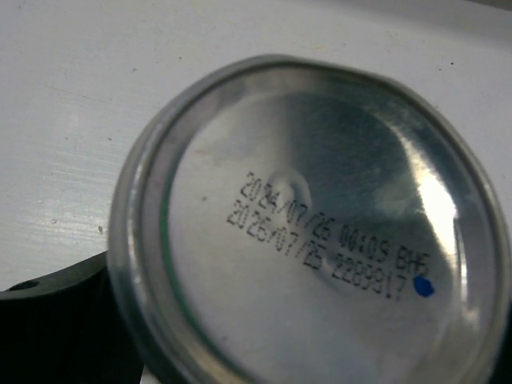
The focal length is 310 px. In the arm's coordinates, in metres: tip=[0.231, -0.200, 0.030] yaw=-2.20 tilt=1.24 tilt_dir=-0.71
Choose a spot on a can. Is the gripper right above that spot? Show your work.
Can: pixel (260, 266)
Where the gripper would land: (233, 240)
Offset right in the image ≈ 0.014 m
Offset up in the image ≈ -0.013 m
Image right, in the arm's axes = (cos(yaw), sin(yaw)) = (cos(-2.20), sin(-2.20)) = (-0.589, -0.808)
Image up, in the arm's axes = (-sin(yaw), cos(yaw)) = (0.808, -0.589)
Move = offset right · image right + offset up · image up = 0.014 · (-0.589, -0.808) + (-0.013) · (0.808, -0.589) = (-0.019, -0.004) m
New position = tip + move = (0.231, -0.200) + (-0.019, -0.004) = (0.212, -0.204) m
Distance to move = √((-0.019)² + (-0.004)²) = 0.019 m
Lined up (within 0.02 m)? 0.019 < 0.02, so yes
